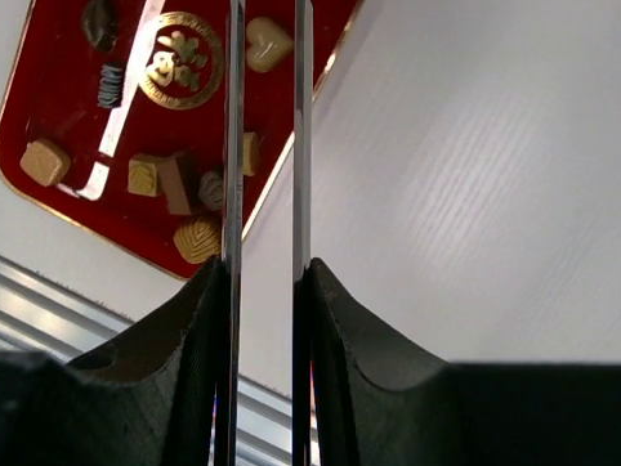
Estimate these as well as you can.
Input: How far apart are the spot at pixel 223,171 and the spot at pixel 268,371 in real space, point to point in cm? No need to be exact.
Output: 15
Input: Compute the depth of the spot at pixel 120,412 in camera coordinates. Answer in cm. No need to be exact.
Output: 5
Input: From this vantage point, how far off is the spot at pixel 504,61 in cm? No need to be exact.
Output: 27
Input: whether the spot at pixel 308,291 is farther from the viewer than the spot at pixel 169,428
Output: Yes
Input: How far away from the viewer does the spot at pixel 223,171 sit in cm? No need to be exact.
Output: 30
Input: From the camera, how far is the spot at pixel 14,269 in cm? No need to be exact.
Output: 35
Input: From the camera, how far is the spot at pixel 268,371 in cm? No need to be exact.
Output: 36
